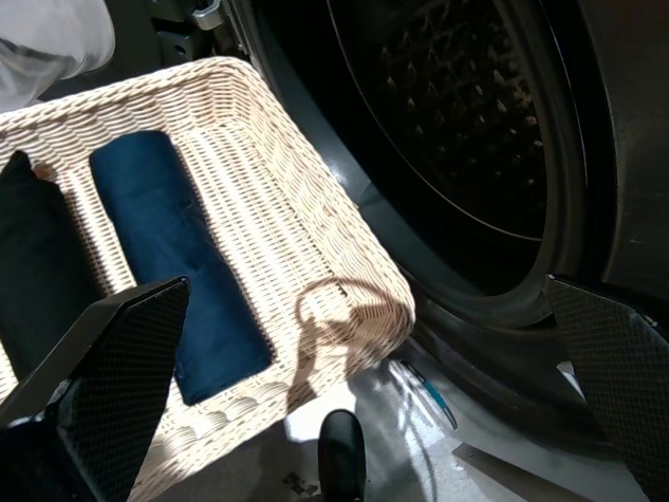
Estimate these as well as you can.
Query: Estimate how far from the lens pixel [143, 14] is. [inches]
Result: 13.4
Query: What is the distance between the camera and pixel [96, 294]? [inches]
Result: 13.8
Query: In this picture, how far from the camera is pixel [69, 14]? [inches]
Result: 13.4
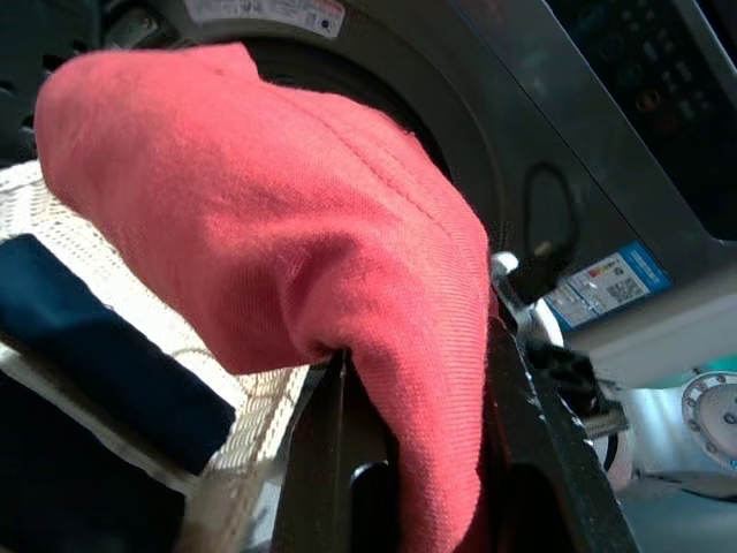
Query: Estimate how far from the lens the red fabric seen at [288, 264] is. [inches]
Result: 3.6
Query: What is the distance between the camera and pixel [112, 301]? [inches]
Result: 16.5
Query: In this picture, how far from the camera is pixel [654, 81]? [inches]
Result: 12.0
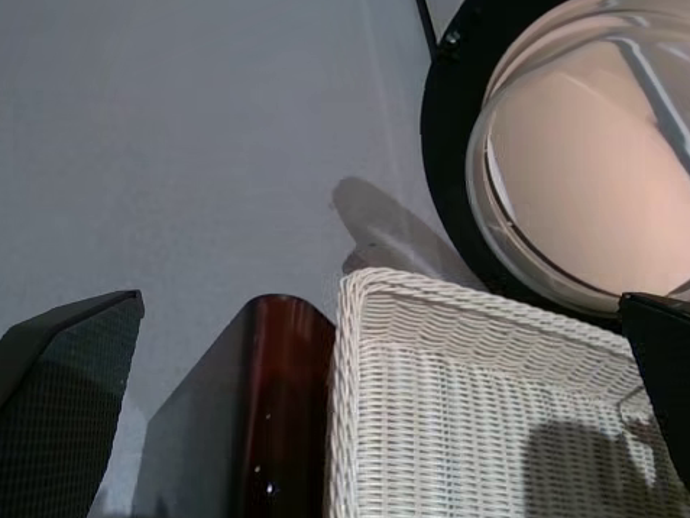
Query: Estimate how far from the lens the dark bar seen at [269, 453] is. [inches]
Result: 13.9
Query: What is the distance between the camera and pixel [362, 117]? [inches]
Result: 43.1
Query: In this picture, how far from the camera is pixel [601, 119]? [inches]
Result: 19.1
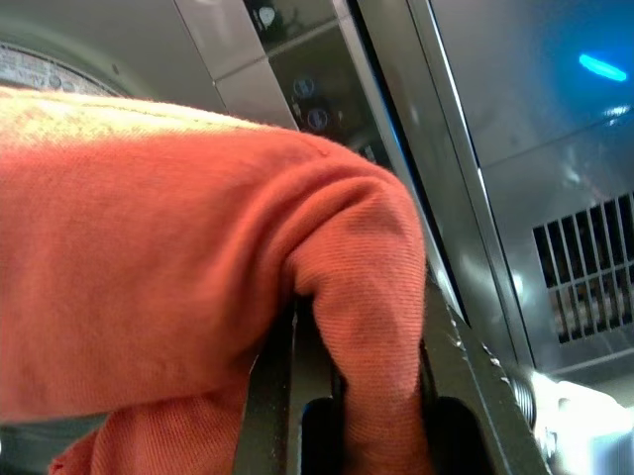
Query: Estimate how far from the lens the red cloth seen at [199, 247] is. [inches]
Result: 3.8
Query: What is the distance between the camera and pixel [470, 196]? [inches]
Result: 11.4
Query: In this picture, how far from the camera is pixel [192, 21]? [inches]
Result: 9.9
